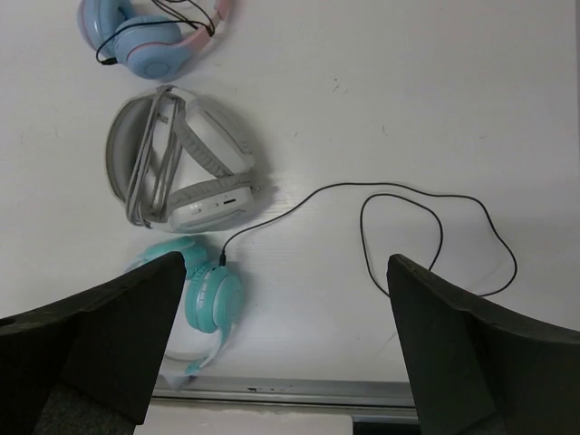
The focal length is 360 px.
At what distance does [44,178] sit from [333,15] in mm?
497

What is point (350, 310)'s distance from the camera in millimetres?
483

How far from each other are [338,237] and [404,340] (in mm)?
356

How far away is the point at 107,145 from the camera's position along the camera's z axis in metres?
0.486

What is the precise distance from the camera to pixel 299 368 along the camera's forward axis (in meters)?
0.498

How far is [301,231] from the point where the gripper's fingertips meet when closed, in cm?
34.1

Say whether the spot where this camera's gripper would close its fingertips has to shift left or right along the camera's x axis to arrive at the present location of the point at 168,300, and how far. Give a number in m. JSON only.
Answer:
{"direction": "left", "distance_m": 0.042}

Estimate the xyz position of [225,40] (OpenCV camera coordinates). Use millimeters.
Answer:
(-102, -245, 497)

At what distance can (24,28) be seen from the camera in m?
0.545

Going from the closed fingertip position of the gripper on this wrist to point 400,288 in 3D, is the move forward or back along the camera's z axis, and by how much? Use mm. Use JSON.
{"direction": "back", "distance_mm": 18}

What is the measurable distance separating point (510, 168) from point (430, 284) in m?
0.418

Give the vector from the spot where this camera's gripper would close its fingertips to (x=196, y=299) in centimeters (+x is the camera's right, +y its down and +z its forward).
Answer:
(-11.9, 8.5, 28.8)

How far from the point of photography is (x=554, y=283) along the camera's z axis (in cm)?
44.2

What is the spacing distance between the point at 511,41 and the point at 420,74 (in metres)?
0.116

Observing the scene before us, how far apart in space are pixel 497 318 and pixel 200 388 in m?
0.536

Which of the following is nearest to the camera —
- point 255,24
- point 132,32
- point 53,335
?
point 53,335

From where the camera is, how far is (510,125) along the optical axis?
0.444 m

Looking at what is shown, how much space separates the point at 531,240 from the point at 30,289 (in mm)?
737

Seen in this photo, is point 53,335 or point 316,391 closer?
point 53,335

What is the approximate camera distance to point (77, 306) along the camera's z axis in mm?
86

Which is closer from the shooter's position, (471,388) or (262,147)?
(471,388)

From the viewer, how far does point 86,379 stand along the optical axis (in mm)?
81

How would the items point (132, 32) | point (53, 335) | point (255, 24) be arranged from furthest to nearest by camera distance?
point (255, 24), point (132, 32), point (53, 335)

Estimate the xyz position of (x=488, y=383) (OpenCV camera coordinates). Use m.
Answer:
(0.038, 0.034, 0.070)

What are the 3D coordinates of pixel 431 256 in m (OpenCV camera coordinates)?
(0.175, 0.054, 0.464)

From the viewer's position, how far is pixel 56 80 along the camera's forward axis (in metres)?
0.540
